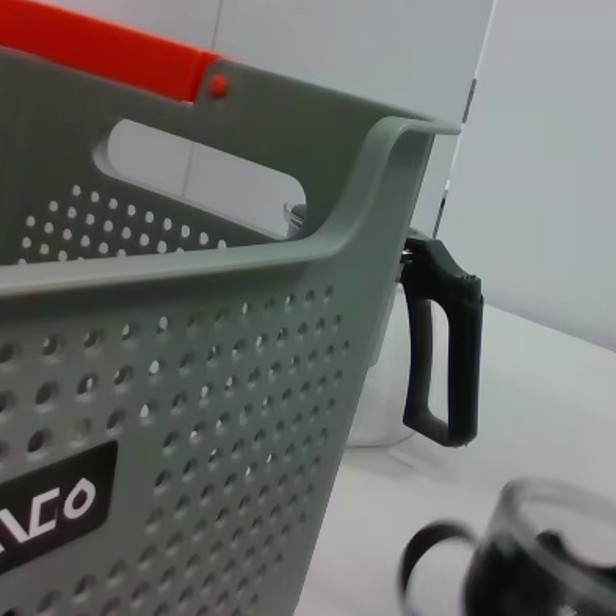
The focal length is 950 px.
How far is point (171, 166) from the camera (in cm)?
73.1
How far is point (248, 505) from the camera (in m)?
0.274
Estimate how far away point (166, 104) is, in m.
0.399
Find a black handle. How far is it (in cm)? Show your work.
Pixel: (431, 275)
Edges: (442, 243), (442, 444)
Apparent size = 444 - 243 = 201 px
Actual size: about 10.5 cm
Distance from the camera = focal length * actual size / apparent size = 950 * 10.5 / 201 = 49.6 cm
